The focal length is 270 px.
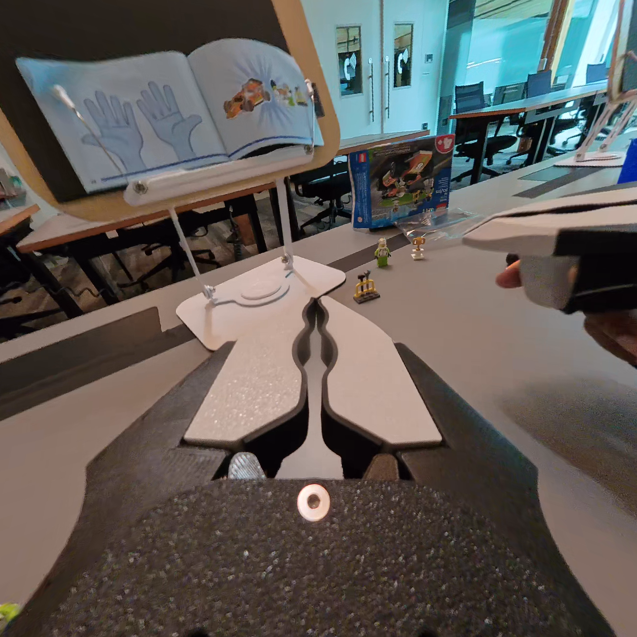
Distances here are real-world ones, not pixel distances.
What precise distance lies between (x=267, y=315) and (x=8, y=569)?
10.92 inches

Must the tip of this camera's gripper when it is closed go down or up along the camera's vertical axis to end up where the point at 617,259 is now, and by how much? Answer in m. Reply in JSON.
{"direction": "up", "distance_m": 0.020}

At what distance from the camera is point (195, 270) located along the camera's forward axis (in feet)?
1.16

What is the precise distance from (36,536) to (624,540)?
13.92 inches

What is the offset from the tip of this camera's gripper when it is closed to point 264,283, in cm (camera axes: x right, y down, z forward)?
(-8.2, -4.6, 27.1)

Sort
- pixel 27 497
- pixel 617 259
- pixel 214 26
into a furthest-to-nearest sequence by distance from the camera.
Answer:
1. pixel 214 26
2. pixel 27 497
3. pixel 617 259

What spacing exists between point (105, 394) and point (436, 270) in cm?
43.6

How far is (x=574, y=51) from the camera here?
4.16 meters

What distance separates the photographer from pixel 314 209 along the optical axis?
3.44 m

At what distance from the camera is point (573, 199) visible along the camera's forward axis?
0.539 ft

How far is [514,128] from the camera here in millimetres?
3472

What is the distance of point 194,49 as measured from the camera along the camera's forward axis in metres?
0.27

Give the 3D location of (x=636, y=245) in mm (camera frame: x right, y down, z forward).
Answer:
(142, -33, 120)

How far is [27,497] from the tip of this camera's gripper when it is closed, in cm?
27.1

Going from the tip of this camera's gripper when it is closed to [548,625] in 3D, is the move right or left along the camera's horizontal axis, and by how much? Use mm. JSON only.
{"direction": "right", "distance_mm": 33}

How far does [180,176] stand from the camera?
258 millimetres

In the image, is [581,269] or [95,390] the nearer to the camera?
[581,269]

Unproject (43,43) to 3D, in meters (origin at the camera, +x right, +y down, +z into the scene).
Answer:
(-0.229, -0.229, 0.222)

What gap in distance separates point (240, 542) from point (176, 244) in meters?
2.40

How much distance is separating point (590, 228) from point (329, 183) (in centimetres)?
246.4

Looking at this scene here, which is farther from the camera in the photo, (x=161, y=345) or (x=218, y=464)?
(x=161, y=345)

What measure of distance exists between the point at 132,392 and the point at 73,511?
109 mm

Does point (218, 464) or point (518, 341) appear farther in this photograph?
point (518, 341)

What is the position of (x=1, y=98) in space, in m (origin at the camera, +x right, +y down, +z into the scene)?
(-0.255, -0.177, 0.215)

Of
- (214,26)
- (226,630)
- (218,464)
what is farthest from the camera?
(214,26)

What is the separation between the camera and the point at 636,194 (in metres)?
0.15

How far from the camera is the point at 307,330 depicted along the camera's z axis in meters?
0.10
